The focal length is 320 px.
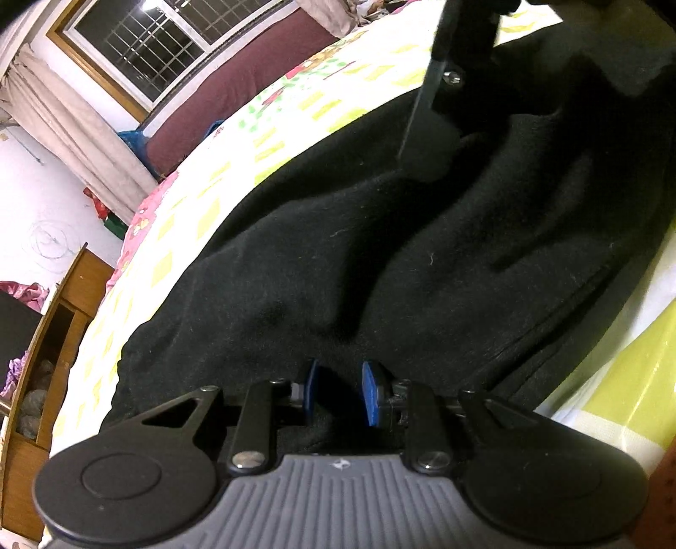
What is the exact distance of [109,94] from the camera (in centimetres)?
155.4

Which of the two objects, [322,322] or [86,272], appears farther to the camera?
[86,272]

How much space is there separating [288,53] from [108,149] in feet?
4.781

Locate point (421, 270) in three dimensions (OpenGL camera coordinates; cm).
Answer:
(4.2, 1.1, -15.3)

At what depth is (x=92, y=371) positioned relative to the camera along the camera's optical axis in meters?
0.447

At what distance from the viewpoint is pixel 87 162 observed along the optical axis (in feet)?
5.384

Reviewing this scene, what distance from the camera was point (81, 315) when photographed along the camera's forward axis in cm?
104.0

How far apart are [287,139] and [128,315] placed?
36.3 centimetres

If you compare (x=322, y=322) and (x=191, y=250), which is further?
(x=191, y=250)

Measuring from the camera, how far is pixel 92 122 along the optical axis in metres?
1.537

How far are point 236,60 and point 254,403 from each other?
233.8 cm

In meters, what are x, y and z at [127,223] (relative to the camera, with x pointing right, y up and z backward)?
(-1.594, 0.539, -1.985)

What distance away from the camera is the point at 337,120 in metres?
0.347

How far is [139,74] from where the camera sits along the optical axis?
1.667 m

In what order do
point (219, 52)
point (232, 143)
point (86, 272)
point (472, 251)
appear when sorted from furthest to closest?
point (219, 52) → point (86, 272) → point (232, 143) → point (472, 251)

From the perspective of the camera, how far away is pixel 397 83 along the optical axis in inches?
12.76

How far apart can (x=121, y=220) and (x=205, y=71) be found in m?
1.280

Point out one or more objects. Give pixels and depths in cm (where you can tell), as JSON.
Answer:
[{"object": "window", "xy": [140, 46]}, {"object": "wooden cabinet", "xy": [55, 338]}, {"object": "curtain", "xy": [76, 139]}, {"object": "maroon panel", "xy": [237, 93], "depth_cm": 175.8}, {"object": "green-and-white checked cover", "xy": [190, 220], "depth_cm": 42.1}]
